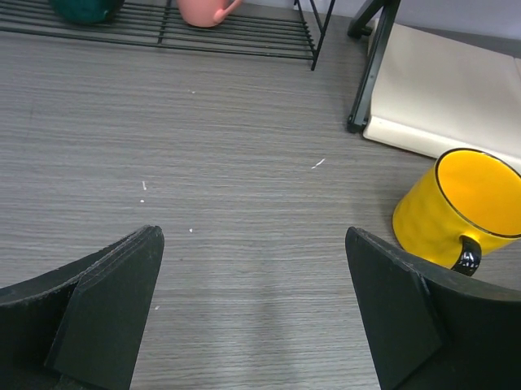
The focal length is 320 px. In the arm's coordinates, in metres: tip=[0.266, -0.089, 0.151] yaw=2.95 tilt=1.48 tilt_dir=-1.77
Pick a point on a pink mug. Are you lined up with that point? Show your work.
Pink mug: at (198, 12)
Spot straight below the gripper: (231, 311)
Gap right in the image ≈ -0.066 m
Gap up in the image ≈ 0.376 m
Image right, in the arm's axes = (cos(yaw), sin(yaw)) = (cos(2.95), sin(2.95)) = (-0.982, 0.190)
Image up, in the arm's axes = (-sin(yaw), cos(yaw)) = (-0.190, -0.982)
Move = gap right * image right + gap up * image up = -0.066 * (-0.982, 0.190) + 0.376 * (-0.190, -0.982) = (-0.007, -0.382) m
Target = tip + move = (0.266, -0.089) + (-0.007, -0.382) = (0.259, -0.471) m
Length of the move = sqrt((-0.007)^2 + (-0.382)^2) = 0.382 m
Lined up (within 0.02 m)? 0.382 >= 0.02, so no
